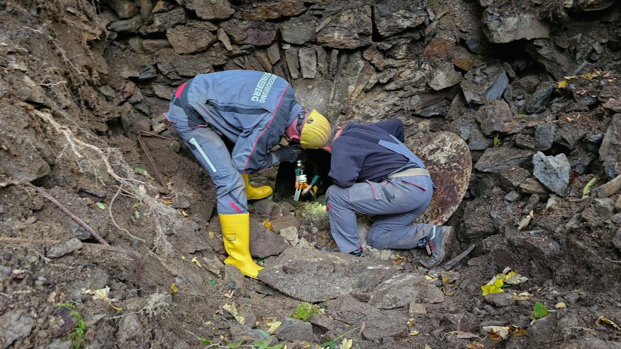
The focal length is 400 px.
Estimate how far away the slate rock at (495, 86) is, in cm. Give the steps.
Edges: (505, 71), (486, 99)
Physical size ≈ 36.6 cm
Size in the image = √((505 − 486)² + (99 − 71)²) = 34 px
Depth = focal length × physical size ÷ size in the image = 400 × 36.6 ÷ 34 = 430.6 cm
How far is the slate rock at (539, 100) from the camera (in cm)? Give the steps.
Edges: (550, 82), (529, 113)
Physical size ≈ 37.5 cm
Size in the image = √((550 − 529)² + (113 − 82)²) = 37 px
Depth = focal length × physical size ÷ size in the image = 400 × 37.5 ÷ 37 = 405.4 cm
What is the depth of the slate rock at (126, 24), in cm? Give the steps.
Edges: (108, 29), (142, 21)
Physical size ≈ 37.3 cm
Size in the image = √((142 − 108)² + (29 − 21)²) = 35 px
Depth = focal length × physical size ÷ size in the image = 400 × 37.3 ÷ 35 = 426.3 cm
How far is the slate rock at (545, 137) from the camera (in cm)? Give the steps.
Edges: (545, 123), (545, 151)
Physical size ≈ 24.9 cm
Size in the image = 151 − 123 = 28 px
Depth = focal length × physical size ÷ size in the image = 400 × 24.9 ÷ 28 = 355.7 cm
